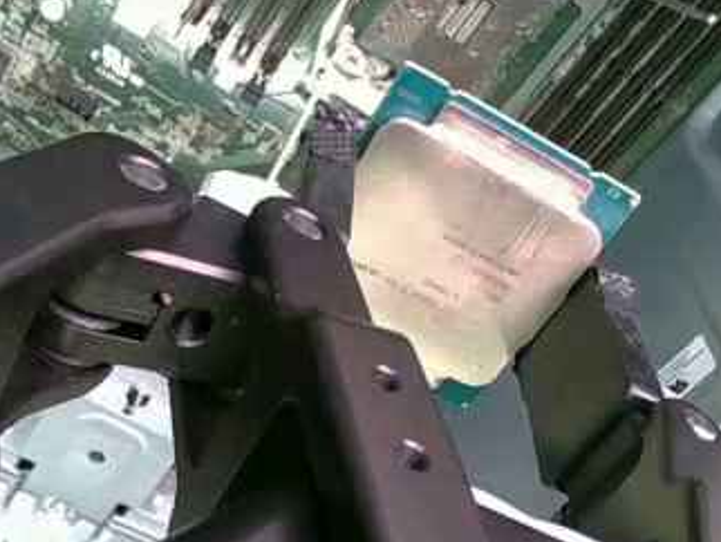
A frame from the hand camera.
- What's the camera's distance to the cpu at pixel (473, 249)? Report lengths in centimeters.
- 14.5 cm.
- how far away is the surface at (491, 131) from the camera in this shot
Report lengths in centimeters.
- 13.9 cm.
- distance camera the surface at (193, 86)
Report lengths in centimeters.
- 33.5 cm.
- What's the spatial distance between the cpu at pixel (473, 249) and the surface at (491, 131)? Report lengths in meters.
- 0.019 m.
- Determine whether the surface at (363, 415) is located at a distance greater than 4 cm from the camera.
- Yes.
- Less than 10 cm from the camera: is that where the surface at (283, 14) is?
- No.
